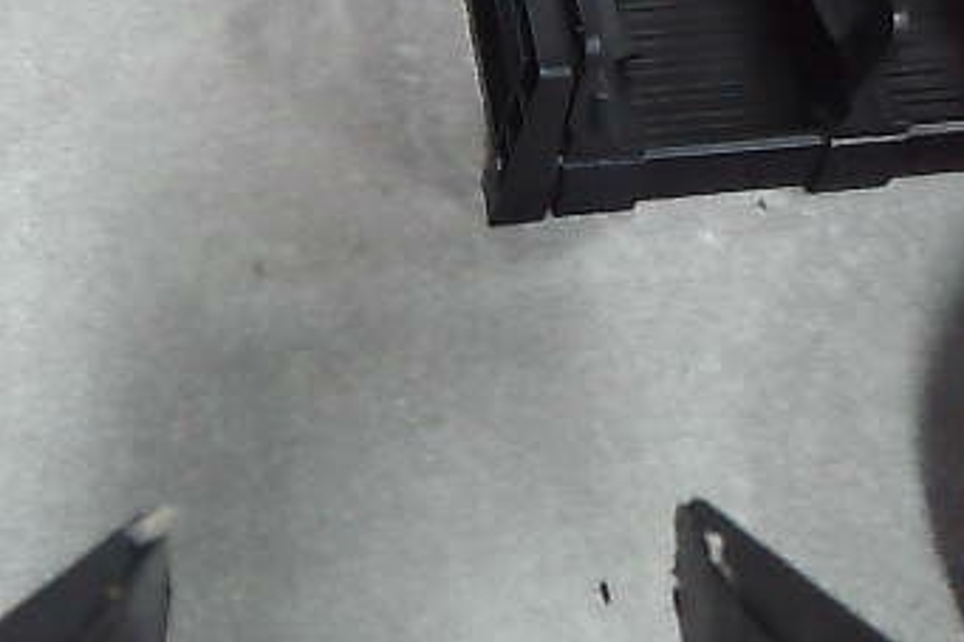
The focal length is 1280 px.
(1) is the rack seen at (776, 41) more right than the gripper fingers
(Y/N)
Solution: Y
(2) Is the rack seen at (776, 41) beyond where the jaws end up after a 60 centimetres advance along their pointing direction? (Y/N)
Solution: N
